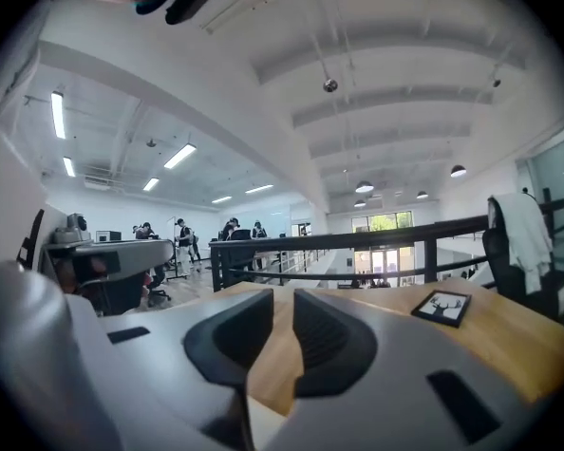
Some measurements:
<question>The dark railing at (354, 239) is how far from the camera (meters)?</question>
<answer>approximately 0.7 m</answer>
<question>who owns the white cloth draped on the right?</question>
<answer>can't tell from the photo</answer>
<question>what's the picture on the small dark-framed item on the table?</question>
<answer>a dark antlered deer silhouette</answer>
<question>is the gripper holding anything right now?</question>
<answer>No, the jaws look empty.</answer>
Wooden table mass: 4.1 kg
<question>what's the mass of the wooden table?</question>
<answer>The wooden table's mass is 4.1 kg.</answer>
